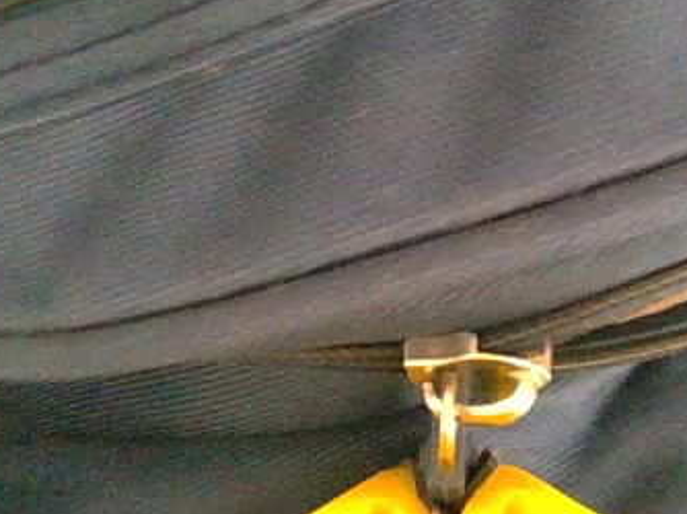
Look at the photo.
The range from the camera to the spot at (40, 391) is 0.12 m.
The spot at (291, 465) is at a depth of 0.11 m.
The distance from the camera to the spot at (531, 138) is 0.08 m.
Seen from the camera, the spot at (469, 50) lies at a depth of 0.08 m.
The Euclidean distance from the spot at (291, 465) to the spot at (383, 194) measures 0.04 m.
